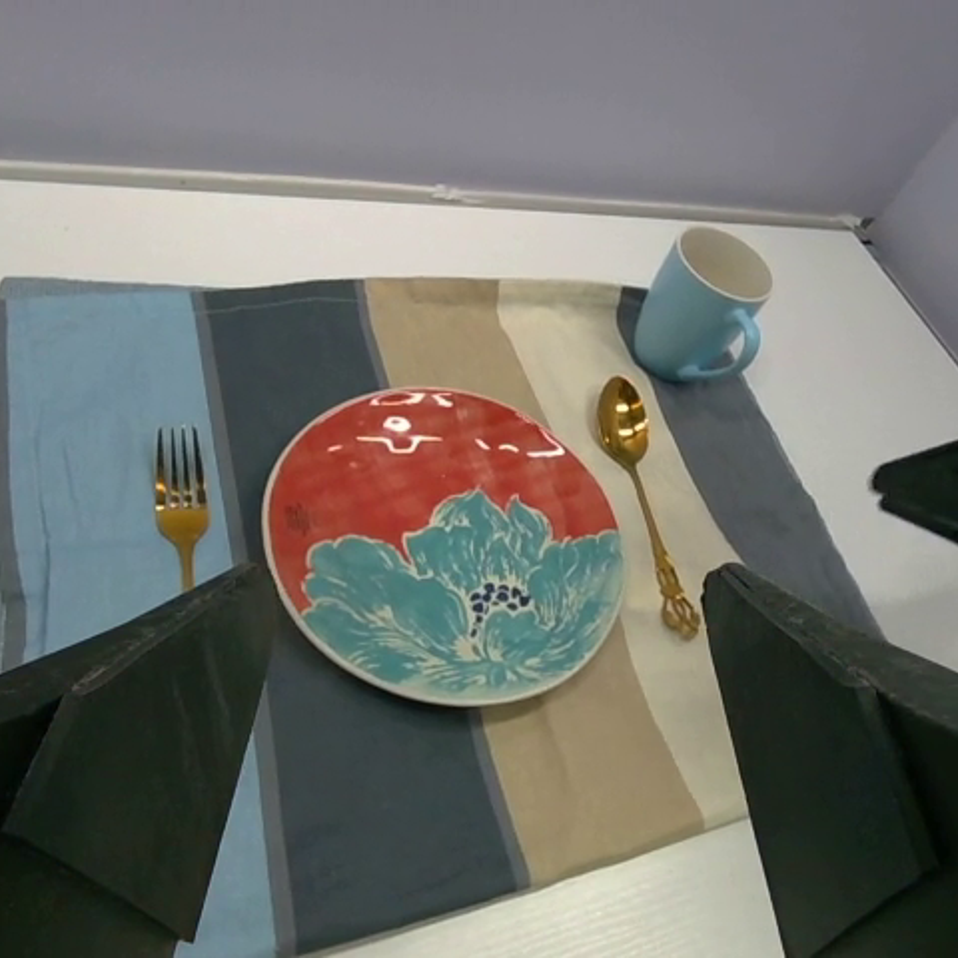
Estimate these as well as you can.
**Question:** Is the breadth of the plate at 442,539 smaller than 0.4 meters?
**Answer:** Yes.

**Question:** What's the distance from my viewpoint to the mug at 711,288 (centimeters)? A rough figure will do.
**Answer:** 55 centimeters.

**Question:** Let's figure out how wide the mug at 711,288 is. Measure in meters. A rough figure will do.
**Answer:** 0.08 meters.

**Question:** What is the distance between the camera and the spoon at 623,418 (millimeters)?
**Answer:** 554 millimeters.

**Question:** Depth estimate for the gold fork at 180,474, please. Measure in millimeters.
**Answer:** 436 millimeters.

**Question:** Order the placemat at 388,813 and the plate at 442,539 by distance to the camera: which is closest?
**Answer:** The placemat.

